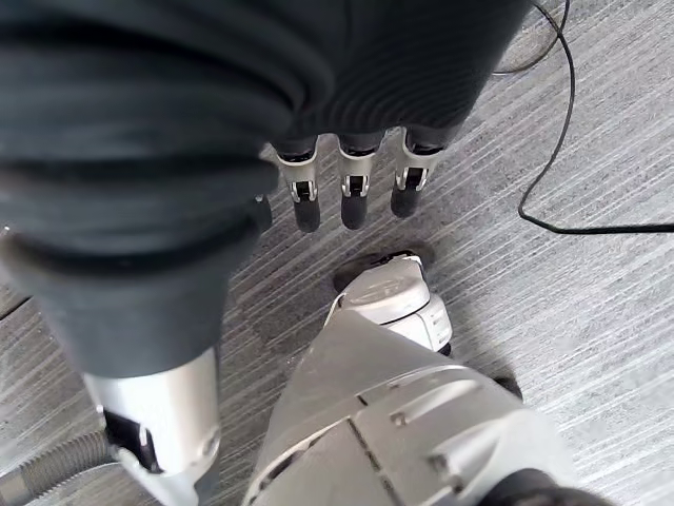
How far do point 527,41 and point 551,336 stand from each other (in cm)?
49.6

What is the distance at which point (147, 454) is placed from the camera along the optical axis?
0.253 ft

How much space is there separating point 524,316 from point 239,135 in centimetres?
67.0

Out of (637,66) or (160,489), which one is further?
(637,66)

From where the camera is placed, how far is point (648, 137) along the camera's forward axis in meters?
0.520

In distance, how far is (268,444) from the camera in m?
0.172

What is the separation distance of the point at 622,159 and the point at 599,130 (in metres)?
0.061

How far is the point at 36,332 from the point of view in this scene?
76.4 centimetres

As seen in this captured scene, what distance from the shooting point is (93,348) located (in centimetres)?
6.7

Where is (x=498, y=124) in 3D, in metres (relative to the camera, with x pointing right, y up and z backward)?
(0.293, 0.239, -0.549)

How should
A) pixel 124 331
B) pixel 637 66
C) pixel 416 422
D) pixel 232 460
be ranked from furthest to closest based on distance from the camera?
pixel 232 460 > pixel 637 66 > pixel 416 422 > pixel 124 331

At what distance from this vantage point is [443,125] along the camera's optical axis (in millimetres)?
101

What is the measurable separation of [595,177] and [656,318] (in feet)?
0.885

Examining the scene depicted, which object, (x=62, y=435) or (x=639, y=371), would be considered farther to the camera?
(x=62, y=435)

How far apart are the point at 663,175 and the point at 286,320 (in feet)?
2.256

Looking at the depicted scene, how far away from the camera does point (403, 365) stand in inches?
7.35

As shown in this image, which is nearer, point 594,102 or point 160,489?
point 160,489

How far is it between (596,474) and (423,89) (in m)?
0.869

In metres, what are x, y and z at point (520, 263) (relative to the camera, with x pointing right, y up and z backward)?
(0.350, 0.012, -0.584)

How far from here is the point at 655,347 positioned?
0.575 metres

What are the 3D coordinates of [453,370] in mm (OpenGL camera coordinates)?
(68, -52, -170)

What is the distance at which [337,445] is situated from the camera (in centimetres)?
14.7

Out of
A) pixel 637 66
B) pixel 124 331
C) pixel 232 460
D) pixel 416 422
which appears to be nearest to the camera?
pixel 124 331
